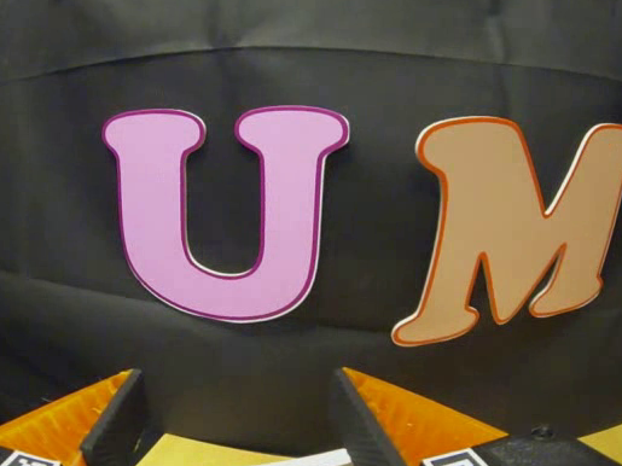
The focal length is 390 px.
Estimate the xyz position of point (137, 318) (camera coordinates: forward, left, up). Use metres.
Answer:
(0.482, 0.236, -0.141)

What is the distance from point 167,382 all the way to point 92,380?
153 mm

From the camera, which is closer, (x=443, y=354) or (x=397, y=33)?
(x=397, y=33)

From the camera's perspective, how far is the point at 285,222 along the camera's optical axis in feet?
1.384

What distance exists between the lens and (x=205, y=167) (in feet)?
1.372

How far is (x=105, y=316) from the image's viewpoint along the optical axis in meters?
0.487

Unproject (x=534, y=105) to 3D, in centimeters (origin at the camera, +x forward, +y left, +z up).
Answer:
(36.3, -26.5, 15.3)

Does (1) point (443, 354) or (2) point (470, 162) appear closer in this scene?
(2) point (470, 162)

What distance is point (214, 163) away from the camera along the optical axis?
0.416 meters

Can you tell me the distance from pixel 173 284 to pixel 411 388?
35.9 cm

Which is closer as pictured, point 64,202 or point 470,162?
point 470,162

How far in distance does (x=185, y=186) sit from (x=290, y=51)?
0.708ft

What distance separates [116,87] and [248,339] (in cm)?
40.7

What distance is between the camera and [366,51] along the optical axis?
14.62 inches

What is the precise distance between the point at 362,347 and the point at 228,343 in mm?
173

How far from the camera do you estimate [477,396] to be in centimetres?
47.6

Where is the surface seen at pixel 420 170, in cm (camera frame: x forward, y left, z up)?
(39.2, -11.9, 7.2)

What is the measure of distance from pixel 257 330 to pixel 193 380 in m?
0.155

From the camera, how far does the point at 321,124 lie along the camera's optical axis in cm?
38.7

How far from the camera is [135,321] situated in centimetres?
48.4

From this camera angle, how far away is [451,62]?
36.6 cm
